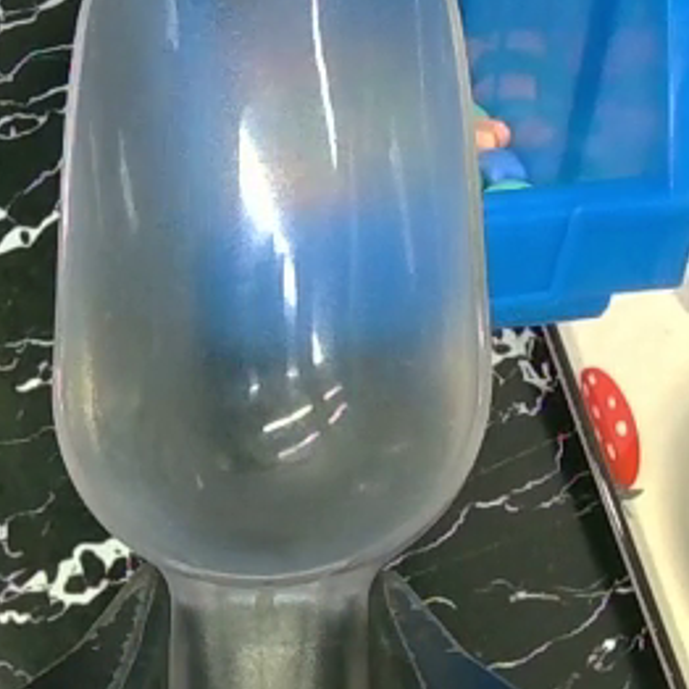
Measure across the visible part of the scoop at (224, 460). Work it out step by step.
Real span: about 5.3 cm
Endpoints: (67, 460), (472, 460)
Span in pixels = 472 - 67 = 405 px
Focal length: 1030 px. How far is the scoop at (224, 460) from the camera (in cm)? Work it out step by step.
Depth = focal length * real span / span in pixels = 1030 * 5.3 / 405 = 13.5 cm
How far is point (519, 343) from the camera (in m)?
0.549
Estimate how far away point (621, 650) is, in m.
0.536
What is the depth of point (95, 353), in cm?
13.7
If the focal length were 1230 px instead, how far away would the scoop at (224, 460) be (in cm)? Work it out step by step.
Depth = focal length * real span / span in pixels = 1230 * 5.3 / 405 = 16.1 cm
